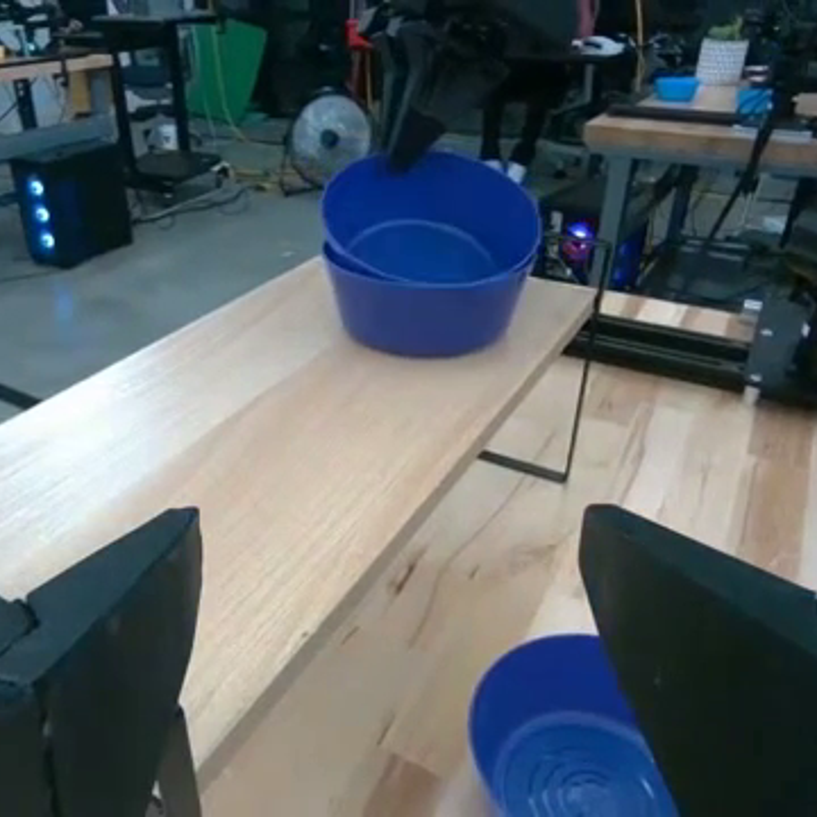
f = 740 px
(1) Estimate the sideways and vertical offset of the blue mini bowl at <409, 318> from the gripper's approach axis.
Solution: Right: 0.030 meters; down: 0.028 meters.
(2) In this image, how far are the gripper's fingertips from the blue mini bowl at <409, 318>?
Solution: About 0.287 meters.
